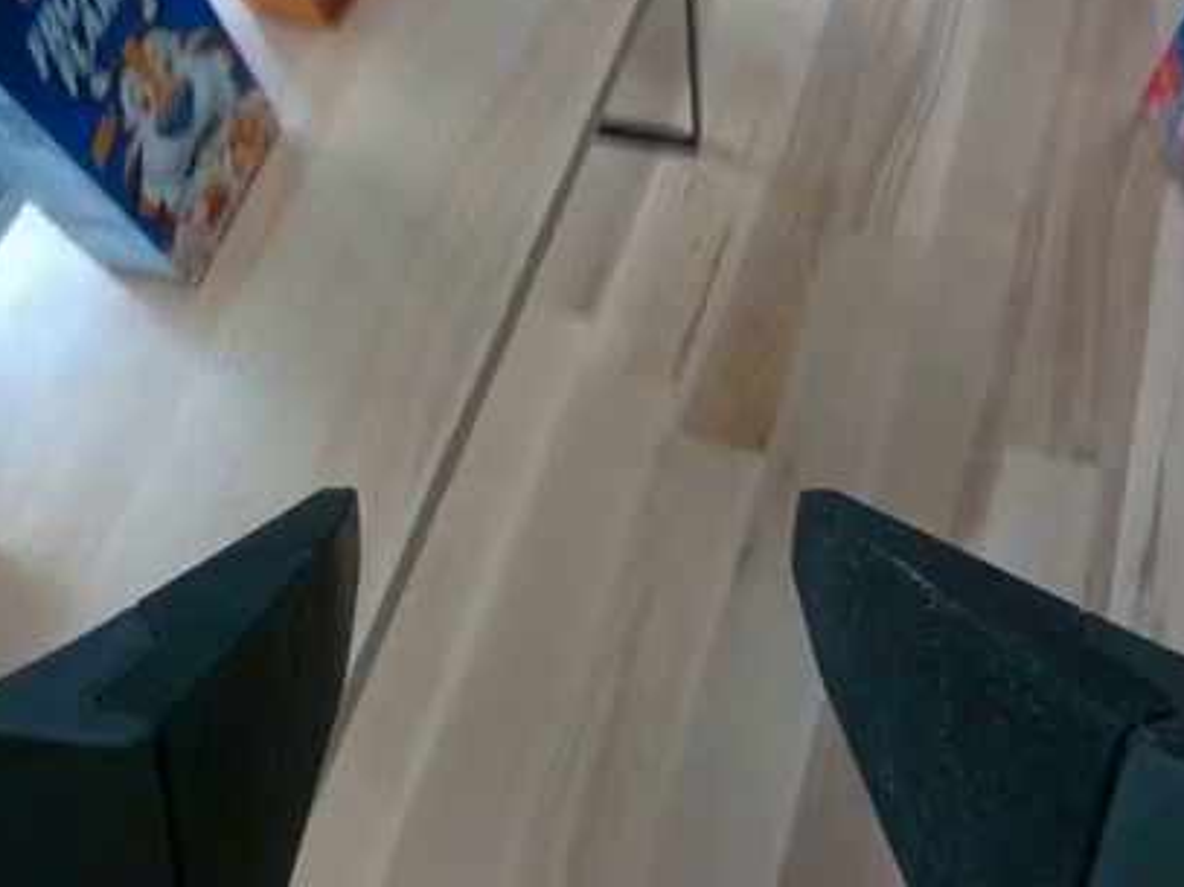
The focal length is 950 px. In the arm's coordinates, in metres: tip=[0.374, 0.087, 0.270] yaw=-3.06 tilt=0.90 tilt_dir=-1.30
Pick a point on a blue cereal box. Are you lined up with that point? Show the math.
Blue cereal box: pixel (27, 4)
Spot straight below the gripper: (711, 800)
Offset right in the image ≈ -0.134 m
Offset up in the image ≈ 0.154 m
Image right, in the arm's axes = (cos(yaw), sin(yaw)) = (cos(-3.06), sin(-3.06)) = (-0.997, -0.082)
Image up, in the arm's axes = (-sin(yaw), cos(yaw)) = (0.082, -0.997)
Move = offset right × image right + offset up × image up = -0.134 × (-0.997, -0.082) + 0.154 × (0.082, -0.997) = (0.146, -0.143) m
New position = tip + move = (0.374, 0.087) + (0.146, -0.143) = (0.520, -0.056) m
Length of the move = √(0.146² + (-0.143)²) = 0.204 m
Lined up (within 0.02 m)? 0.204 ≥ 0.02, so no
